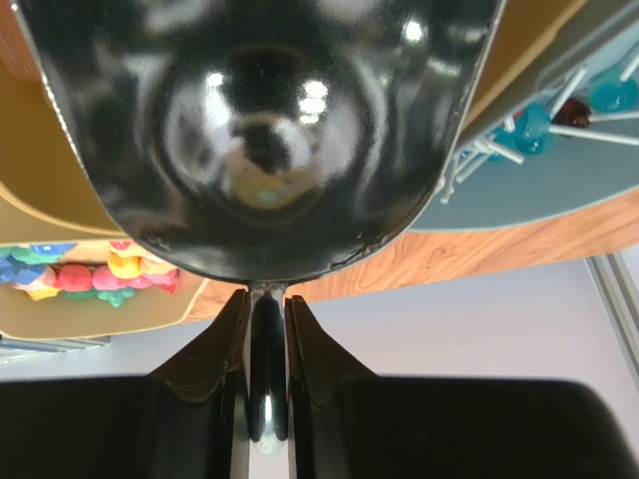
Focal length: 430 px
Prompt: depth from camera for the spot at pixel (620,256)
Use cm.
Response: 62.8 cm

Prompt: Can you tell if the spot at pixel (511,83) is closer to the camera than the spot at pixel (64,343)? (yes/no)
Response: Yes

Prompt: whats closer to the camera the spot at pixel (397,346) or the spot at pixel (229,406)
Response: The spot at pixel (229,406)

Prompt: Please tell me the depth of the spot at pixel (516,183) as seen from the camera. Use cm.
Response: 19.1 cm

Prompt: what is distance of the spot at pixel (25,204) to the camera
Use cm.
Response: 9.8 cm

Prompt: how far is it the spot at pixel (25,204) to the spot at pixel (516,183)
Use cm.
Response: 18.2 cm

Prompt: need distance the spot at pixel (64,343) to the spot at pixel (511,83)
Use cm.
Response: 62.0 cm

